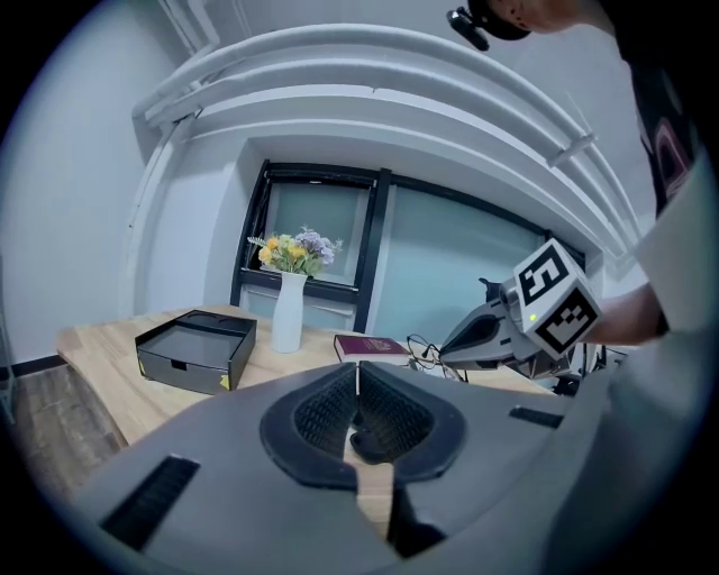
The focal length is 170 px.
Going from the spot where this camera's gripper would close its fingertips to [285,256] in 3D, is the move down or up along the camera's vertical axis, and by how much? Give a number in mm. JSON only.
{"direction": "up", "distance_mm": 135}

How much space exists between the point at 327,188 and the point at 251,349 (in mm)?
1212

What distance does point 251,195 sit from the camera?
1.03 meters

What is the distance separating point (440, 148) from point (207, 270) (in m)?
1.55

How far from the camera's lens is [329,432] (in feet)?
0.25

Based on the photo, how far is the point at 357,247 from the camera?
4.057ft

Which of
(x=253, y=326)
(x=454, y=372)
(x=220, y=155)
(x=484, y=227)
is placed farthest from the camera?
(x=484, y=227)

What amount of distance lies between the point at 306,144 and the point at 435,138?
0.81m

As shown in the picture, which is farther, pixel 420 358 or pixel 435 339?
pixel 435 339

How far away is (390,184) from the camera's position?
1.12 metres

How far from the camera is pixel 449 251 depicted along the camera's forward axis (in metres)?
1.16

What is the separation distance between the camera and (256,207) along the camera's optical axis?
1073mm

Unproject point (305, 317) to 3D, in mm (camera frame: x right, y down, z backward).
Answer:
(-366, 232, -1123)

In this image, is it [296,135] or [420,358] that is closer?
[420,358]

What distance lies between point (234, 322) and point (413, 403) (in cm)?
49.6

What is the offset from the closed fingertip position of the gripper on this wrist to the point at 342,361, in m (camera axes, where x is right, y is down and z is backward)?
(-0.055, 0.172, -0.355)

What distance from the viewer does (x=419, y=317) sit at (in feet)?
3.85

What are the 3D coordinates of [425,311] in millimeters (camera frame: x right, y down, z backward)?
(485, 204, -1172)

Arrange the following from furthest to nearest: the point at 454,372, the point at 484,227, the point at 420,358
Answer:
the point at 484,227, the point at 420,358, the point at 454,372

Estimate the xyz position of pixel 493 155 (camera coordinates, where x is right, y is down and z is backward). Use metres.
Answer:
(0.910, -0.863, -0.789)

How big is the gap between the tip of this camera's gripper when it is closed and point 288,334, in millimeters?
430

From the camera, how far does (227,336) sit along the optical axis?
13.41 inches

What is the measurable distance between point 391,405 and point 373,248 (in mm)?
1034

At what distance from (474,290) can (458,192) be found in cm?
76.3

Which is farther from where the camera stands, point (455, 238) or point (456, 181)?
point (455, 238)

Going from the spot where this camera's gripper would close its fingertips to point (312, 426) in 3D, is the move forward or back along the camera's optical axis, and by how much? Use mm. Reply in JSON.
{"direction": "back", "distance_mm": 44}

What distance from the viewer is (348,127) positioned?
0.79 m
